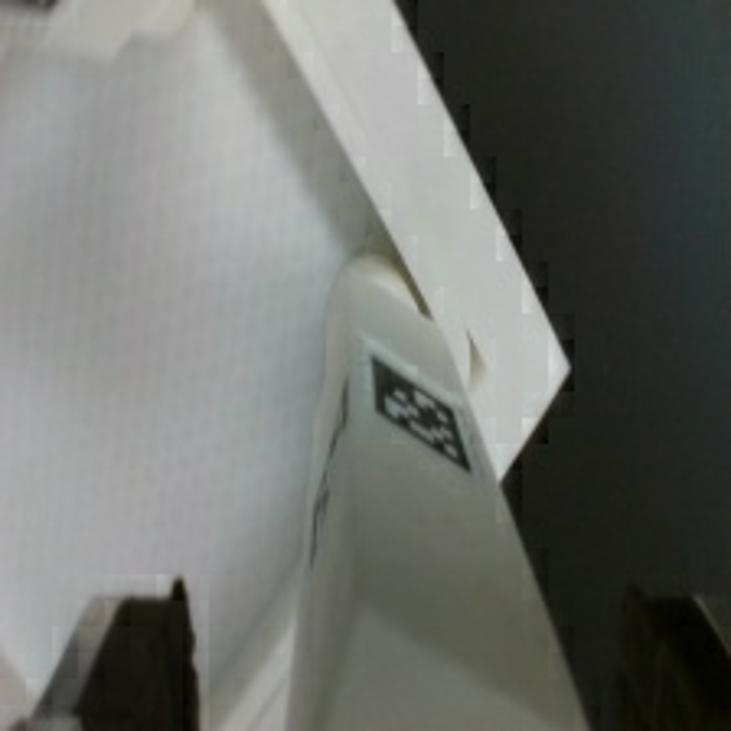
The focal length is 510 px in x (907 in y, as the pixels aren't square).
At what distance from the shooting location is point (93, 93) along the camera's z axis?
6.86 inches

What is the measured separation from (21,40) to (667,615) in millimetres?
202

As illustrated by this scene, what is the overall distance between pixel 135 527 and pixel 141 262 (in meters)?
0.058

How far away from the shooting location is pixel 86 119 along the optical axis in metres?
0.175

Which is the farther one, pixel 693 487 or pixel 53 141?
pixel 693 487

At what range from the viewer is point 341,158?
0.183 metres

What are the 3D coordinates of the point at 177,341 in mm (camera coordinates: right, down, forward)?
(-70, -4, 188)

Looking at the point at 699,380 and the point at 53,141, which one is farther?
the point at 699,380

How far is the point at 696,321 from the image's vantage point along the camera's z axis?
0.669 ft

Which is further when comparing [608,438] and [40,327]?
[608,438]

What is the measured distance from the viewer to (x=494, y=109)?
0.186 m

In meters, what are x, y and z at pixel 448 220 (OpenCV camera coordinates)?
(0.025, -0.025, 0.163)

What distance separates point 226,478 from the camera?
0.647ft

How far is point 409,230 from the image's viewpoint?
16.3 centimetres

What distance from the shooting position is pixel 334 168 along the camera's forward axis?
0.184 metres

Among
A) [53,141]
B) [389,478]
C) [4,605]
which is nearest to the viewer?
[389,478]

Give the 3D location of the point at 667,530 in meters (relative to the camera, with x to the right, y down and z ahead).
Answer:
(0.124, 0.040, 0.217)

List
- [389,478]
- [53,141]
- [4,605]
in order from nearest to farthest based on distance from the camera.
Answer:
1. [389,478]
2. [53,141]
3. [4,605]

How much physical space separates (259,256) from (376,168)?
52 mm

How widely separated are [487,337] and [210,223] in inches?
3.90

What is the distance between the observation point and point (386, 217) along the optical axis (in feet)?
0.531

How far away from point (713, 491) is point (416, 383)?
16.7 centimetres
